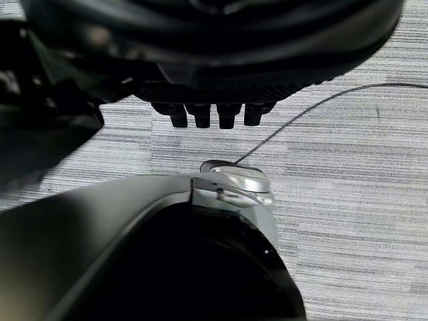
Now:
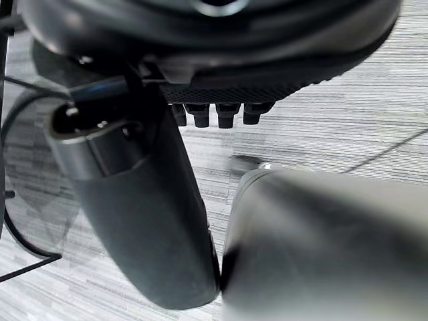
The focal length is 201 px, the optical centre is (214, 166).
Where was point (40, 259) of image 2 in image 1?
out of view
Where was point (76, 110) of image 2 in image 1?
on the gripper
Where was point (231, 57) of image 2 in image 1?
on the gripper
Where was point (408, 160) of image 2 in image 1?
[305, 158]
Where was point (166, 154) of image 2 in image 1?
moved
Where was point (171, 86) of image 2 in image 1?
on the gripper
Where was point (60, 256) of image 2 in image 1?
out of view
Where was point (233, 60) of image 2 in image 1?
on the gripper
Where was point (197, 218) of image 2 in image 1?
on the gripper
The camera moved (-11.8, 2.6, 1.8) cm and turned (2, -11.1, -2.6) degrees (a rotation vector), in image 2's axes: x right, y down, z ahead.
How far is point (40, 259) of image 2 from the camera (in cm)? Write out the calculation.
In image 1: out of view, so can't triangulate
Depth by eye ≈ 91.6 cm
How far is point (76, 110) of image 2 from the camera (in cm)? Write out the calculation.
In image 1: it moves with the camera, so can't triangulate
Depth by eye ≈ 5.1 cm
